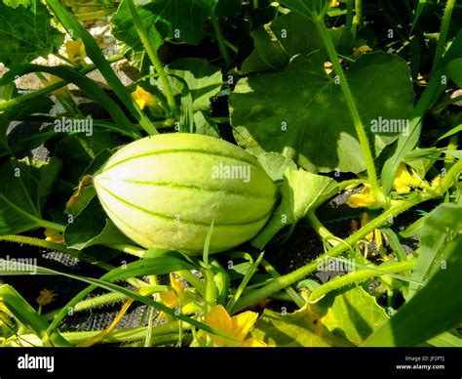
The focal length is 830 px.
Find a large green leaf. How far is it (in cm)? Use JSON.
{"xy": [320, 110], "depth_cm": 81.9}
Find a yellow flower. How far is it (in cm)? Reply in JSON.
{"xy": [232, 327], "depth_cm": 67.9}
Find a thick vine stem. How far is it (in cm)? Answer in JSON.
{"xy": [352, 112], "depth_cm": 74.7}
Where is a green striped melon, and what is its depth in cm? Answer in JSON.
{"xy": [185, 191], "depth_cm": 71.9}
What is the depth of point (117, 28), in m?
0.839
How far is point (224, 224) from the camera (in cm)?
73.5
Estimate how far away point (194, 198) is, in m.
0.720
